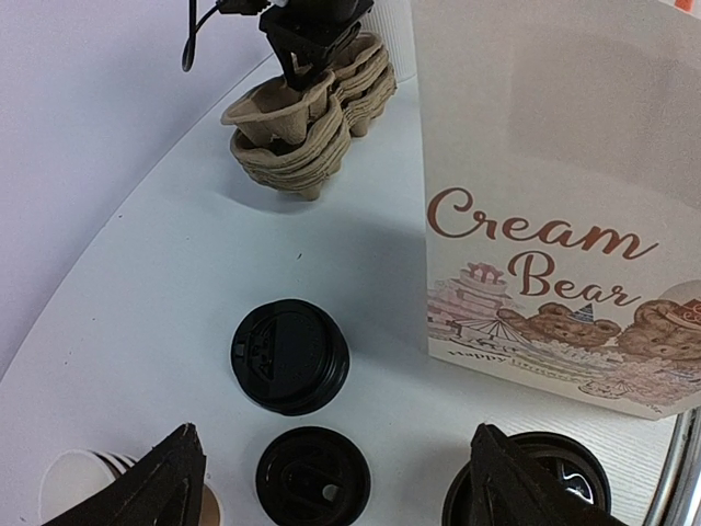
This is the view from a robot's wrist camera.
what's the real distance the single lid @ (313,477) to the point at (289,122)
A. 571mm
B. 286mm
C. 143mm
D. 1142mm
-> B
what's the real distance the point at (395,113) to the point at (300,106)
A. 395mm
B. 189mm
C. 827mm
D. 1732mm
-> B
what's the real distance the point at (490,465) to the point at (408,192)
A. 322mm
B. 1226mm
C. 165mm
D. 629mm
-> A
